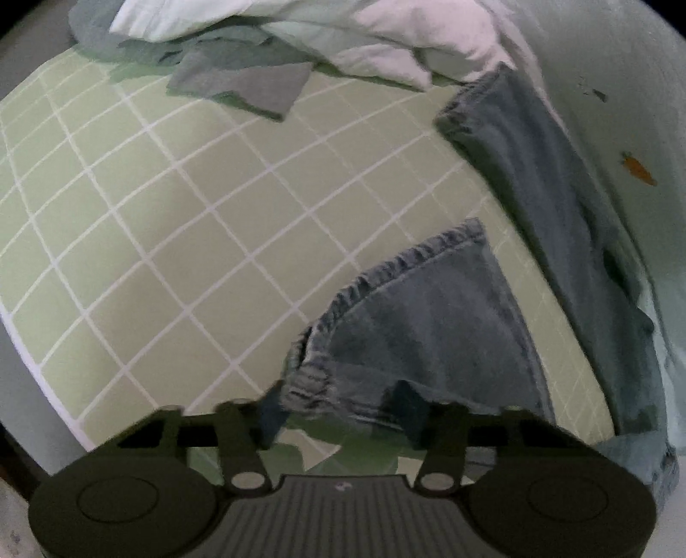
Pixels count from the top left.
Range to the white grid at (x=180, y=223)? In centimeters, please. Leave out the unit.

15.1

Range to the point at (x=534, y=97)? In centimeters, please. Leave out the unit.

28.1

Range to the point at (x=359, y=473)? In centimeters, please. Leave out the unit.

16.7

